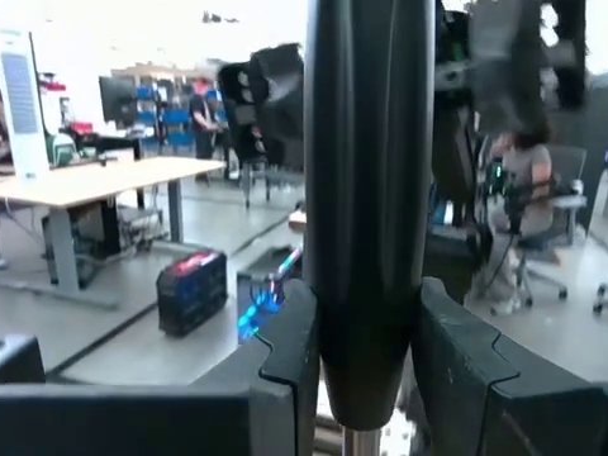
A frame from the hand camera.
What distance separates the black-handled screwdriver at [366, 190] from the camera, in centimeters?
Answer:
7.4
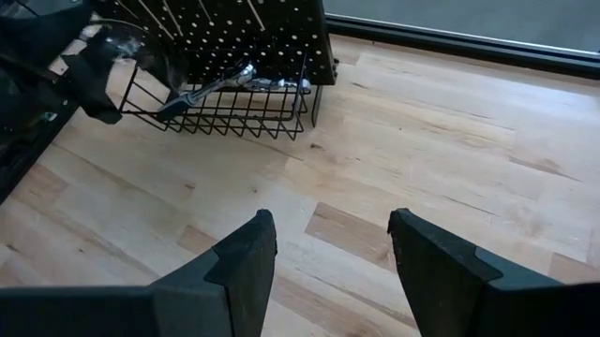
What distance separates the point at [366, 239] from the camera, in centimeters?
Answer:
36.2
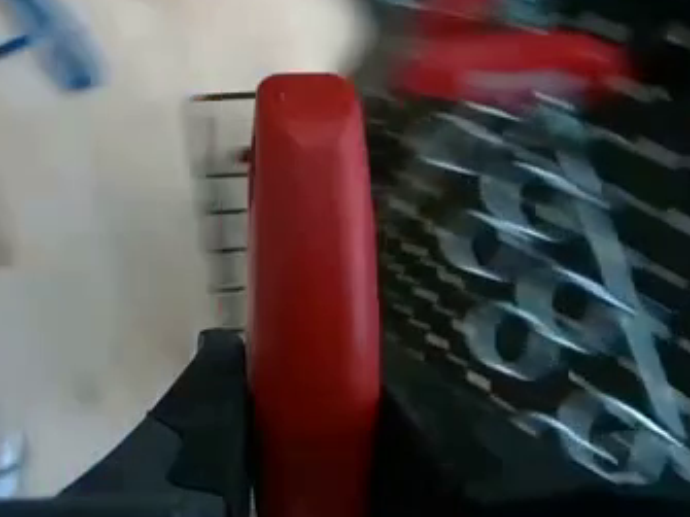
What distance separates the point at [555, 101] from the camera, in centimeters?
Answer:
24.3
